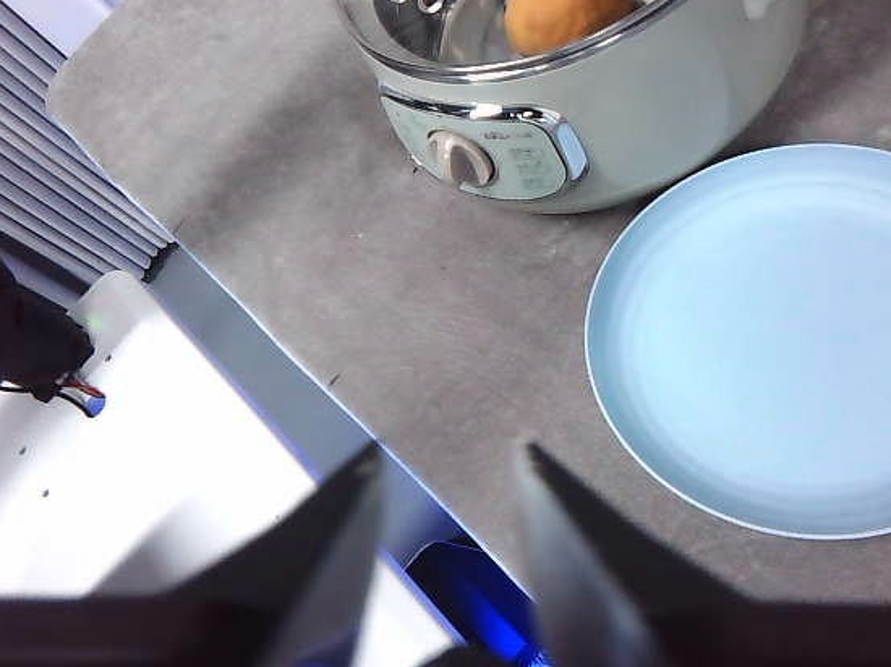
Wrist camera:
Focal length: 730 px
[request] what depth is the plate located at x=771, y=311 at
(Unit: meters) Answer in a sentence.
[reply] Relative to the camera, the plate located at x=771, y=311 sits at a depth of 0.370 meters.
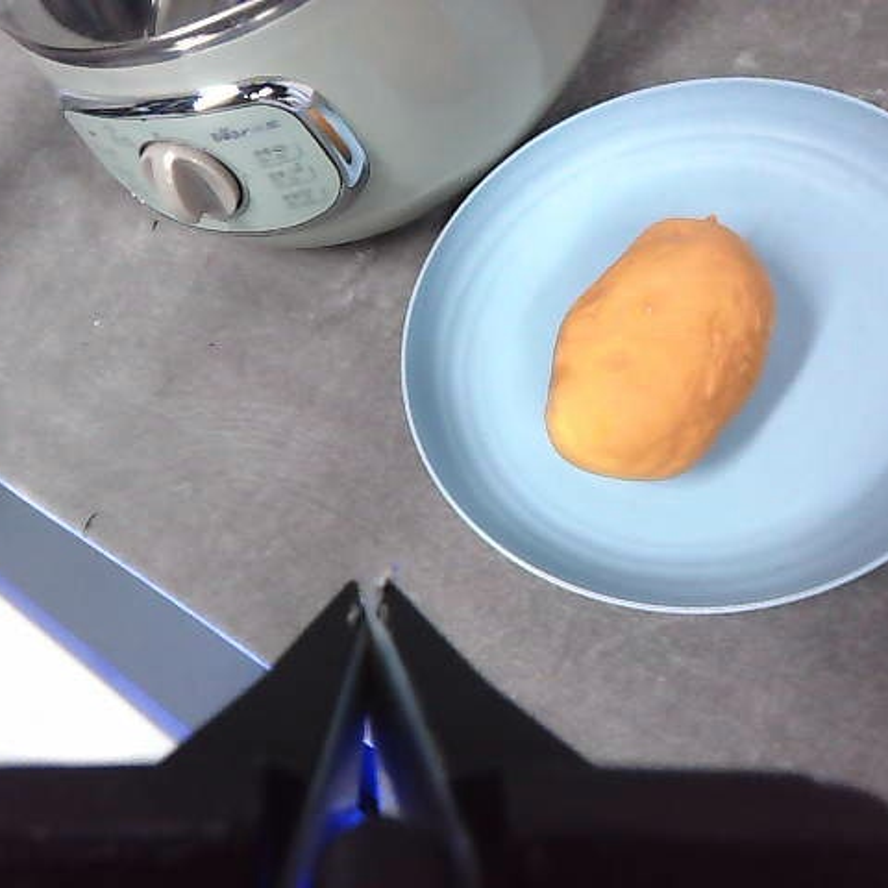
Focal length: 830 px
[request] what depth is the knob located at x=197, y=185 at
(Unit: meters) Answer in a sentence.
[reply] Relative to the camera, the knob located at x=197, y=185 sits at a depth of 0.313 meters.
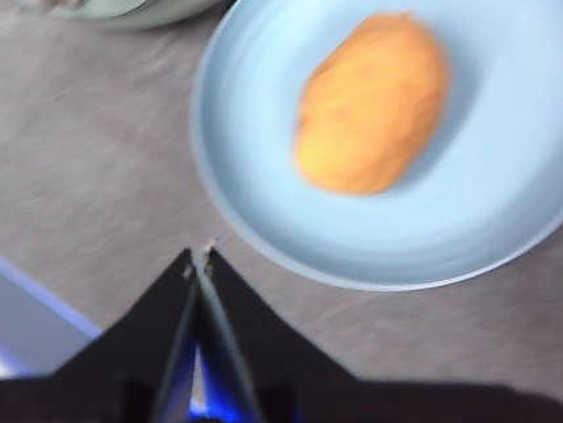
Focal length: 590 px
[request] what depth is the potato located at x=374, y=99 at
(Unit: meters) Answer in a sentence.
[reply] Relative to the camera, the potato located at x=374, y=99 sits at a depth of 0.261 meters.
